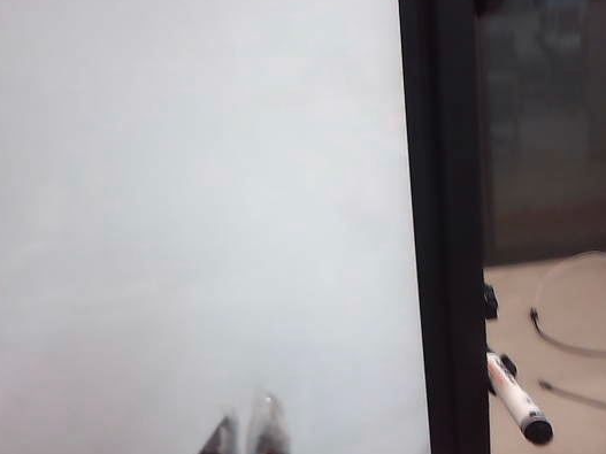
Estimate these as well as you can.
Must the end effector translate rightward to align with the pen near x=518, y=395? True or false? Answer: True.
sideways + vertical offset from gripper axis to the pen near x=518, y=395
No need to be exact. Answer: 14 centimetres right, 16 centimetres down.
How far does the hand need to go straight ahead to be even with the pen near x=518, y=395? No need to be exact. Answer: 15 centimetres forward.
